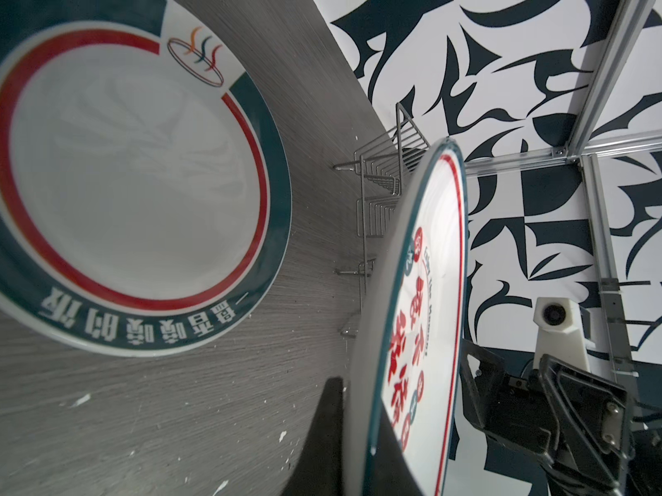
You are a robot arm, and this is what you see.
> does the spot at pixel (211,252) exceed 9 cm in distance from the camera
yes
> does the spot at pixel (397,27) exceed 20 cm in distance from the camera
yes
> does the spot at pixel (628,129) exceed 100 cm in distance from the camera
no
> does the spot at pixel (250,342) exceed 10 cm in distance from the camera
yes
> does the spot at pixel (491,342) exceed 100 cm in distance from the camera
no
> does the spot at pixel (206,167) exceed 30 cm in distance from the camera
no
